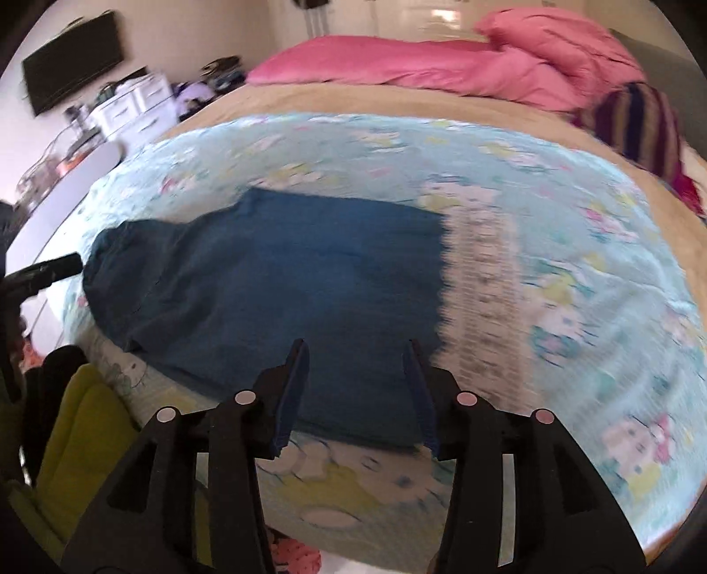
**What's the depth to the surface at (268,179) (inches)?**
Around 14.2in

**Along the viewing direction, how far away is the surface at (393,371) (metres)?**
Around 0.167m

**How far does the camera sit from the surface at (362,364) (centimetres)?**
Around 17.3cm

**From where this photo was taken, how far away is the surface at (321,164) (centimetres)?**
Around 36.4cm

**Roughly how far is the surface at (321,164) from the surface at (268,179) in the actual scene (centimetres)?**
Around 7.8cm

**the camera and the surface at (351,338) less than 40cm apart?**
Yes

